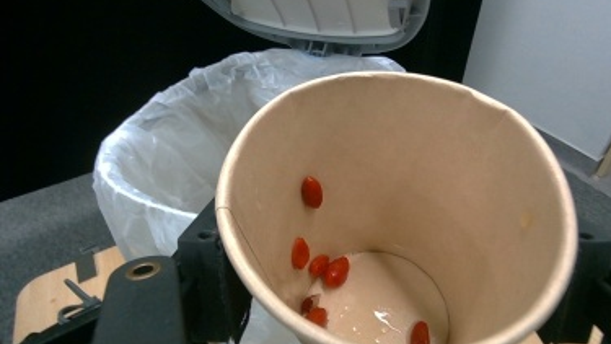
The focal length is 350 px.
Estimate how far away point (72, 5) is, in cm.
93.4
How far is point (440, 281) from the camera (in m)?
0.15
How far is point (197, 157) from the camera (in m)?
0.29
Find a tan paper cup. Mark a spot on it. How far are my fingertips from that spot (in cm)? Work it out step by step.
Where the fingertips would meet: pixel (372, 201), depth ≈ 11.2 cm
Tan paper cup: pixel (432, 165), depth ≈ 12.2 cm
Forward = object depth - fingertip depth = 12.2 - 11.2 = 1.0 cm
Right of the fingertips ≈ 2.2 cm
Down from the fingertips ≈ -1.2 cm
Distance = √(forward² + right² + down²) = √(1.0² + 2.2² + (-1.2)²) = 2.7 cm
